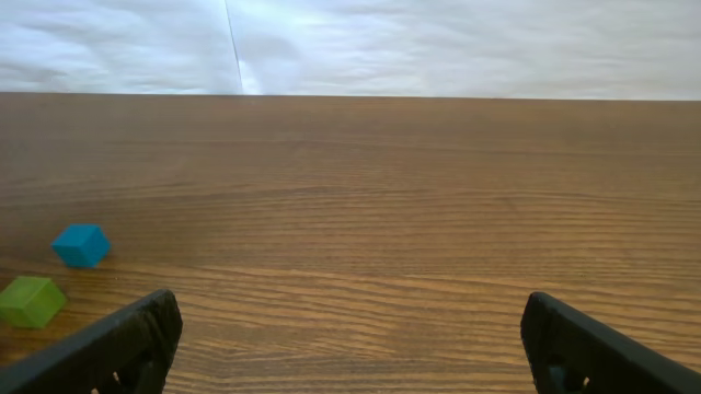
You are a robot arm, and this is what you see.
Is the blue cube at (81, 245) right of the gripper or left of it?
left
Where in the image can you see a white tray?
no white tray in this image
